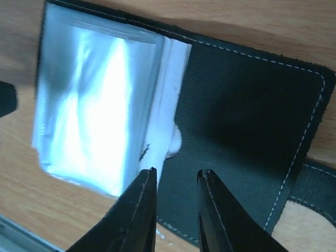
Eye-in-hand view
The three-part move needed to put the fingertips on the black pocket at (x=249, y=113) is 0.03 metres right, 0.01 metres up and 0.03 metres forward.
